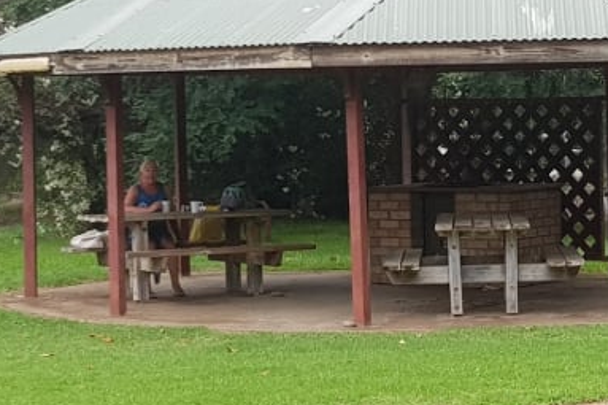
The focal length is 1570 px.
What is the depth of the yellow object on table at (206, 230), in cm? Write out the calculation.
Opposite edges: (189, 230), (224, 230)
True size ≈ 34.4 cm
Size in pixels = 224 - 189 = 35 px
Depth = focal length · true size / size in pixels = 1570 · 34.4 / 35 = 1543.1 cm
